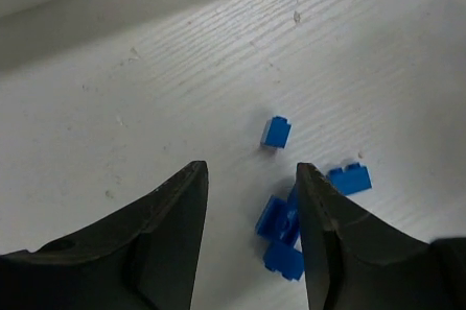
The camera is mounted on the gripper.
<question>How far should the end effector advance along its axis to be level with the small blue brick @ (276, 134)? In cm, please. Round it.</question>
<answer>Around 2 centimeters to go.</answer>
